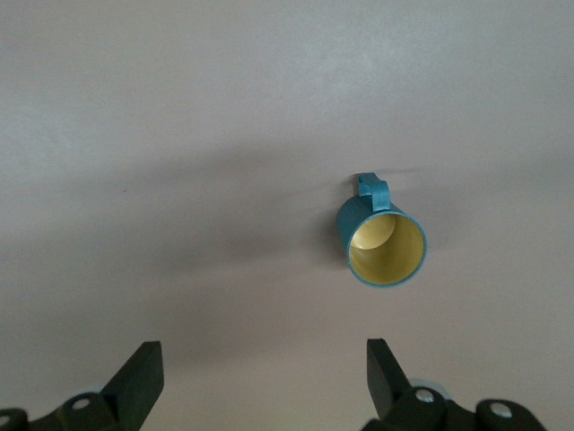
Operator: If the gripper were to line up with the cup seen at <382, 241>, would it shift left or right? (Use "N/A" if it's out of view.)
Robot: Right
